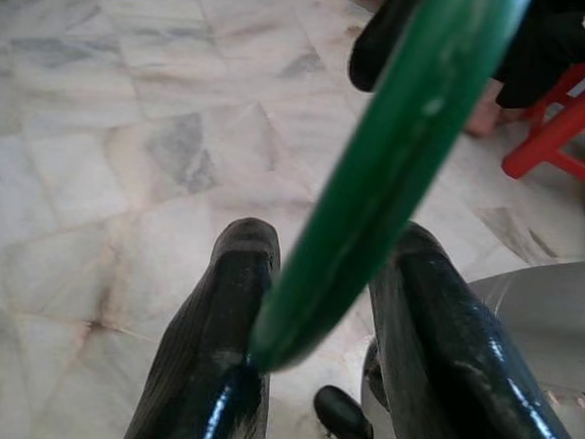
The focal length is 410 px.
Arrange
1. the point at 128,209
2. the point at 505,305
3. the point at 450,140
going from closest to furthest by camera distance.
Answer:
the point at 450,140
the point at 505,305
the point at 128,209

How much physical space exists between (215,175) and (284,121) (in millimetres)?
272

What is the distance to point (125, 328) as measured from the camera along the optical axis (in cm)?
76.0

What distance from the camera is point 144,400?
0.059 m

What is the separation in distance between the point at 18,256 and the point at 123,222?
203 millimetres

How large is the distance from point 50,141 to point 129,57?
0.354 metres

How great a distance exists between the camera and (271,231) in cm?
9.6

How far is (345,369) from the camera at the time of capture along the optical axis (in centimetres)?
80.6

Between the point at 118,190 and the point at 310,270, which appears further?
the point at 118,190

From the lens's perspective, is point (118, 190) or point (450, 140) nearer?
point (450, 140)

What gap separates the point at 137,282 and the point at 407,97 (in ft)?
2.712

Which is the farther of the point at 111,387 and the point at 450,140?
the point at 111,387

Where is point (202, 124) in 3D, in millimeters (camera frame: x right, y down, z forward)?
(-234, -246, 1054)

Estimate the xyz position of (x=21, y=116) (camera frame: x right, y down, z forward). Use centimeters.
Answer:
(-63.8, -24.2, 94.8)

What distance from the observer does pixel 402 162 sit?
0.065 m

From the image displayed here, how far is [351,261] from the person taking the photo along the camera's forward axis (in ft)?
0.230

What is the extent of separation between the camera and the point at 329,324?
0.242ft

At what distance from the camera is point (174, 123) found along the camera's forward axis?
3.392ft

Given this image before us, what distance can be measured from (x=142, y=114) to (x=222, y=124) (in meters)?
0.201

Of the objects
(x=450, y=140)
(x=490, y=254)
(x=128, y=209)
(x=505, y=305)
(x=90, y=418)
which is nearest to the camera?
(x=450, y=140)

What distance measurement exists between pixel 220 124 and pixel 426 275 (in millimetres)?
1047

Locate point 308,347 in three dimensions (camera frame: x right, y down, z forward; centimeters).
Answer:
(0.3, 2.3, 7.4)

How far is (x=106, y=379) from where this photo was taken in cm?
71.0
